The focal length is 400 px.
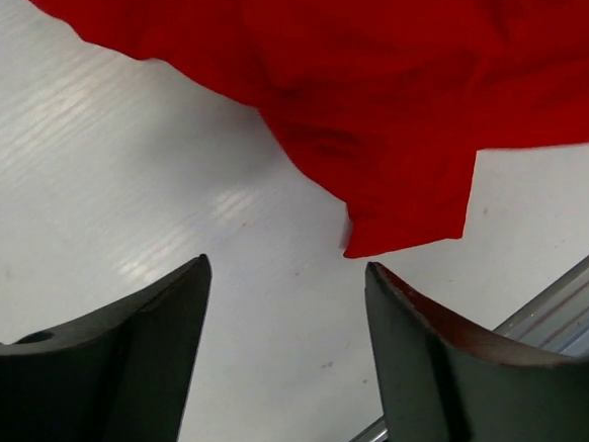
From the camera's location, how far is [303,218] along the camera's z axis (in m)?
0.251

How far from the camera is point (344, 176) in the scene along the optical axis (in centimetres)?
24.3

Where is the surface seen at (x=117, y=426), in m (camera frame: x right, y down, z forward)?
(-0.035, 0.041, 0.078)

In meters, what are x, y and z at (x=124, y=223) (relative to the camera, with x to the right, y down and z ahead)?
(-0.094, 0.001, 0.222)

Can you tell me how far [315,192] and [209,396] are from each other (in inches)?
6.35

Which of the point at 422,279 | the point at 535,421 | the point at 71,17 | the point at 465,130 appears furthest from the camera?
the point at 422,279

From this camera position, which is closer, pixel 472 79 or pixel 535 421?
pixel 535 421

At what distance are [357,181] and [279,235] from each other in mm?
59

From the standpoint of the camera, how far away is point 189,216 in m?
0.231

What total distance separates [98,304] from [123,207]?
0.062m

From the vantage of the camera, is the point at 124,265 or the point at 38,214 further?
the point at 124,265

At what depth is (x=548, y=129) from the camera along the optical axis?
270mm

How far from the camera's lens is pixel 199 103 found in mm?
212

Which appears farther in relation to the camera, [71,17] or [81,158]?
[81,158]

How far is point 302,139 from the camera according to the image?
229mm

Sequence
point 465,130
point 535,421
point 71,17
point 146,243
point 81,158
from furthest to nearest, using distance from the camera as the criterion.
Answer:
1. point 465,130
2. point 146,243
3. point 81,158
4. point 71,17
5. point 535,421

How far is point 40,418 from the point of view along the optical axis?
0.059m

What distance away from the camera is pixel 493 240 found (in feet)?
0.991

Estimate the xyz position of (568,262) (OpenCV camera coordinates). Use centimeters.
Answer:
(23.7, 3.6, 33.5)

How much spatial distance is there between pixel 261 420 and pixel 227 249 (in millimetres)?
144

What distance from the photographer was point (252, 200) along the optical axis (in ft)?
0.780

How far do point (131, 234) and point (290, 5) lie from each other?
14.9cm

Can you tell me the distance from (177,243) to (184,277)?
0.120 m
